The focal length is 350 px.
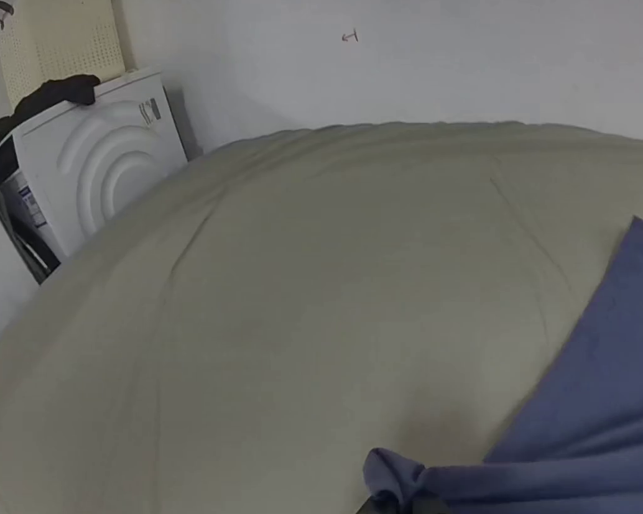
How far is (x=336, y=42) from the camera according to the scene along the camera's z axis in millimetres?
945

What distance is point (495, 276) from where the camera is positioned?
0.959 feet

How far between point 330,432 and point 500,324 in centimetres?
15.3

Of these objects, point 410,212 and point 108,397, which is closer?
point 108,397

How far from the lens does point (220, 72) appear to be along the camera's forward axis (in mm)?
1108

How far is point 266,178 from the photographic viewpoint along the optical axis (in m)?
0.669

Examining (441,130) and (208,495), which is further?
(441,130)

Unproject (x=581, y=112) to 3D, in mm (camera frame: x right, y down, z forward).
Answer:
(681, -459, 775)

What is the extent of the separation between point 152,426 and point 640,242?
510 mm

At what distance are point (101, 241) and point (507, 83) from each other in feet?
3.441

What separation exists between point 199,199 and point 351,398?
0.558 m

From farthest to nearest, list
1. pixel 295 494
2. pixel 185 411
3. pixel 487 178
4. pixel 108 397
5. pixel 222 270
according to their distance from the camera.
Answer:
1. pixel 487 178
2. pixel 222 270
3. pixel 108 397
4. pixel 185 411
5. pixel 295 494

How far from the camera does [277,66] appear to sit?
1041 mm

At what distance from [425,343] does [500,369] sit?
0.060 meters

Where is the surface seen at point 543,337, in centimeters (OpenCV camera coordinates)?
(16.5, 5.5, 22.2)

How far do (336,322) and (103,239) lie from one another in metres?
0.615

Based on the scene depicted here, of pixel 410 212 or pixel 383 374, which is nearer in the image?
pixel 383 374

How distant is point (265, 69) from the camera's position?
1.058 m

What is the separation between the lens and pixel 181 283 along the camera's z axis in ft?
1.399

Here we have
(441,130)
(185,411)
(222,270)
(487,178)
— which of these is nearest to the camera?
(185,411)

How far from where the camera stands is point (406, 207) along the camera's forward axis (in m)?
0.441

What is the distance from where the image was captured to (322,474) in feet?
0.600

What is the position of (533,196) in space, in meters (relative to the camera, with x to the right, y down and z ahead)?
(0.273, -0.095, 0.413)
